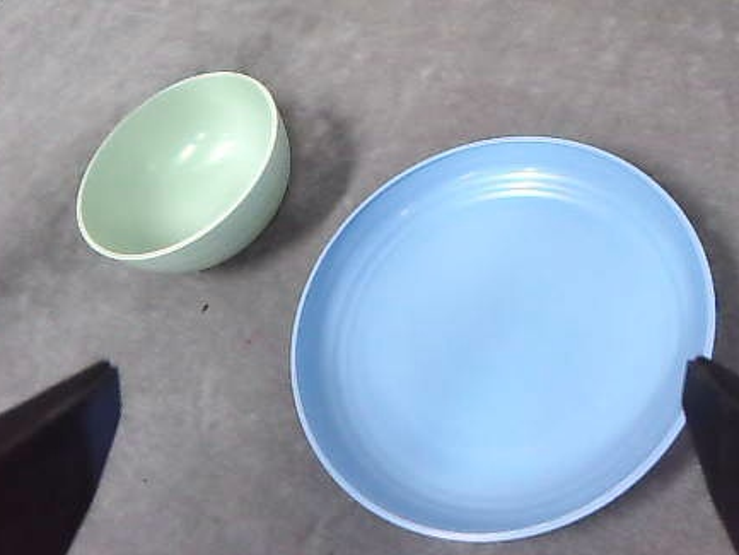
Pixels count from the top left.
Measured left/right from the fingertips, the green bowl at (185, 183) sits 148 mm to the left.
Horizontally, the blue plate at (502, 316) is offset from the gripper to the right.
